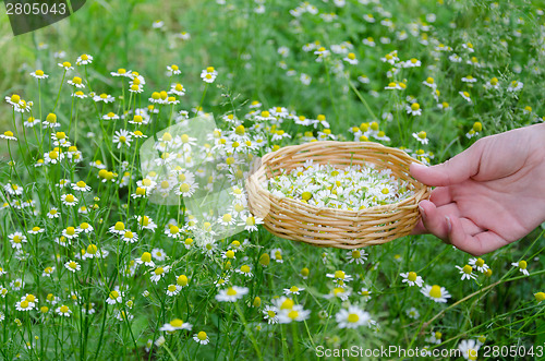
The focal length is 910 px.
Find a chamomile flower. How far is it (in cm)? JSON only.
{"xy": [352, 317], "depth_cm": 68.6}
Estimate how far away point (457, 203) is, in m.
0.992
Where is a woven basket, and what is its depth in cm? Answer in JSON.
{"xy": [331, 218], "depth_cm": 85.2}
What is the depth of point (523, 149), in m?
0.940
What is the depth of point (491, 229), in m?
0.958
